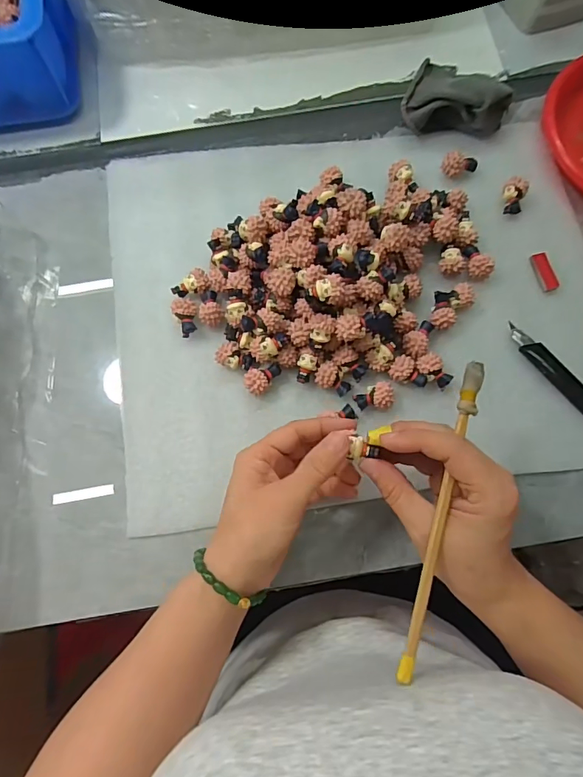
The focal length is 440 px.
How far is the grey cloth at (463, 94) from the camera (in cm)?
39.4
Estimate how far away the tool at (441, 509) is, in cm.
25.3
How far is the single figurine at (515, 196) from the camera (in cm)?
38.0
